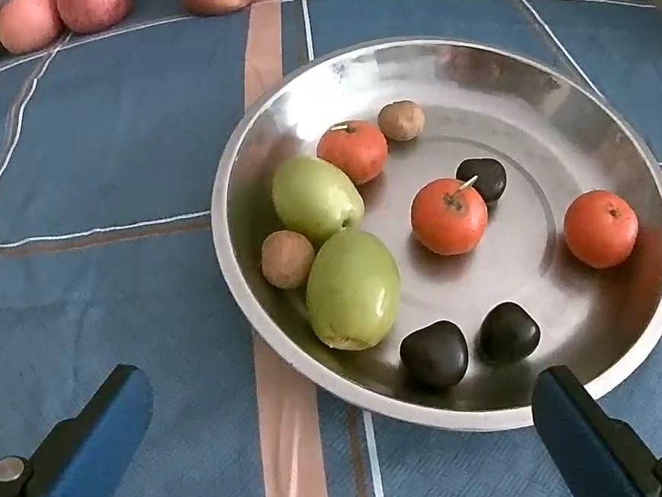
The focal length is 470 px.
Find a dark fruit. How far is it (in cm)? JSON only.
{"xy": [432, 352], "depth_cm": 17.9}
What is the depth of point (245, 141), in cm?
23.6
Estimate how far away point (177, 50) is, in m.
0.333
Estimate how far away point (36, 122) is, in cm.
30.2
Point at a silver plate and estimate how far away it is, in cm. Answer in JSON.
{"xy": [491, 104], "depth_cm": 27.9}
